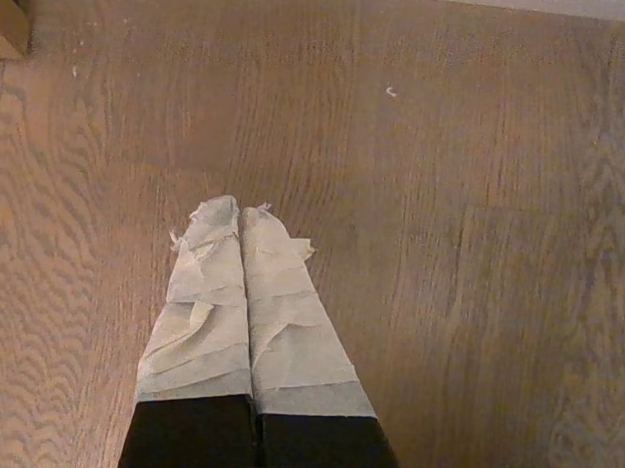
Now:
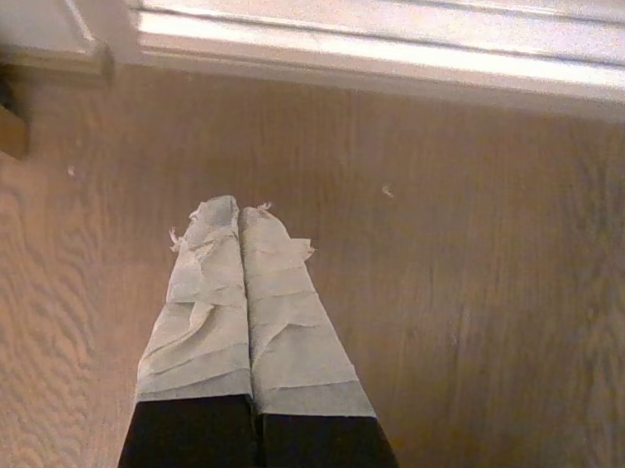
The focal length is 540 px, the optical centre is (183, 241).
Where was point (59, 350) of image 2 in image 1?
[62, 250]
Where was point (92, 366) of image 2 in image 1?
[94, 266]
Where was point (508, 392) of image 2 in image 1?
[509, 292]
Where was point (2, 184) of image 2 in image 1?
[4, 84]
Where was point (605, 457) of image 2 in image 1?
[604, 356]
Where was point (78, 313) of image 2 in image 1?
[81, 213]
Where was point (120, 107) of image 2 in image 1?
[123, 8]
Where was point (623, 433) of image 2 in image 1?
[622, 332]
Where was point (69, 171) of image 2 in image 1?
[73, 71]
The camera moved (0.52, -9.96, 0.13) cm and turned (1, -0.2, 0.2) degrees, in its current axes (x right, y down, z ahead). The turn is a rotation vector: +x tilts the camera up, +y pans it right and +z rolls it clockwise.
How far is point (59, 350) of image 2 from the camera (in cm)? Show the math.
In image 1: (62, 250)
Lens distortion: small
Without the rotation = (62, 250) rotated by (-1, 0.2, -0.2) degrees = (64, 260)
Shift in y = 260 - 350 = -90 px
Pixels from centre = 260 - 241 = 19 px
Depth = (focal length * move down - pixels from centre * move ahead) / shift = (540 * (-9.96) - 19 * 0.13) / (-90) = (-5378.4 - 2.47) / (-90) = -5380.87 / (-90) = 59.8 cm
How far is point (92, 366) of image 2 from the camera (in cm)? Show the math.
In image 1: (94, 266)
Lens distortion: small
Without the rotation = (94, 266) rotated by (-1, 0.2, -0.2) degrees = (96, 276)
Shift in y = 276 - 366 = -90 px
Pixels from centre = 276 - 241 = 35 px
Depth = (focal length * move down - pixels from centre * move ahead) / shift = (540 * (-9.96) - 35 * 0.13) / (-90) = (-5378.4 - 4.55) / (-90) = -5382.95 / (-90) = 59.8 cm
